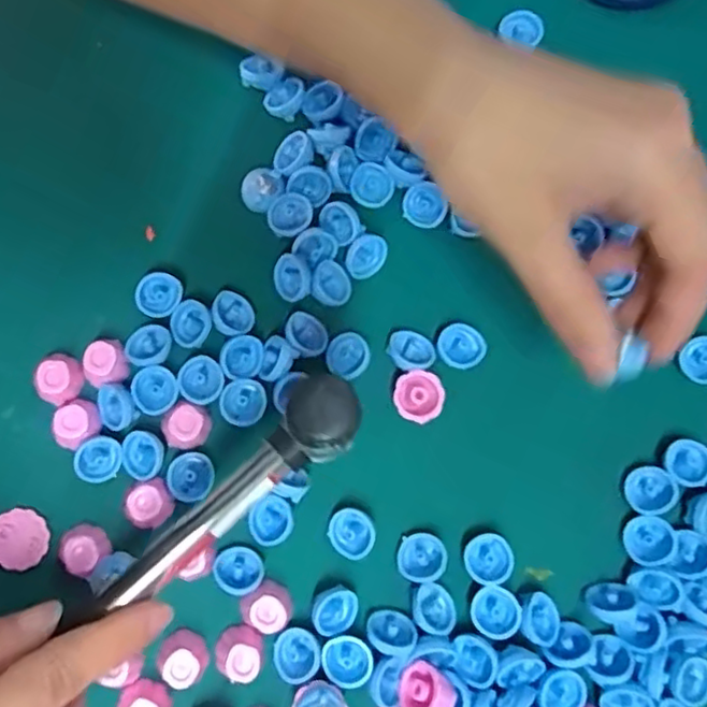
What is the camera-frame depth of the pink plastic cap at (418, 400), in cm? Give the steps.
Edge pixels: (418, 369), (418, 424)
Actual size across the line of sight ≈ 2.3 cm
Size in pixels = 424 − 369 = 55 px
Focal length ≈ 700 px
Distance = focal length × actual size / size in pixels = 700 × 2.3 / 55 = 29.3 cm
